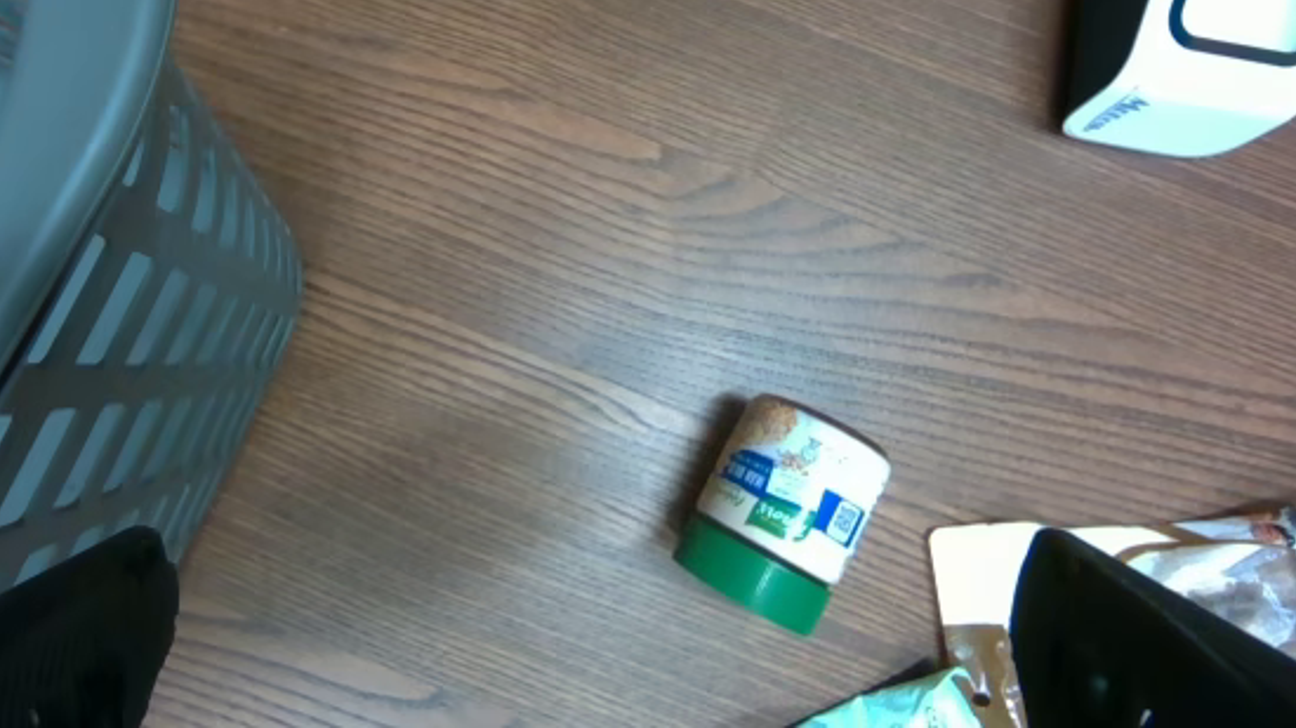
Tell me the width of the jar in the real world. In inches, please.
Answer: 2.5 in
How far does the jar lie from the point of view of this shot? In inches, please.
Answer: 12.1 in
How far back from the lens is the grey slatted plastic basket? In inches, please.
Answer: 3.9 in
